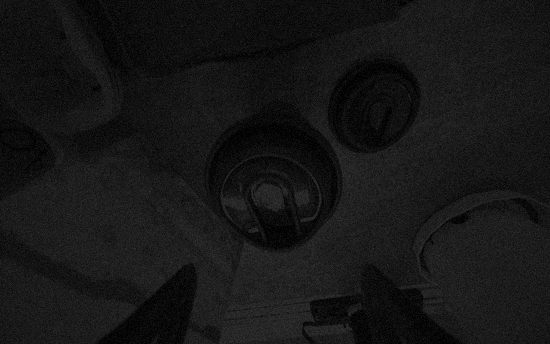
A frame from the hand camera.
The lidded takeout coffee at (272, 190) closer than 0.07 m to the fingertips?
Yes

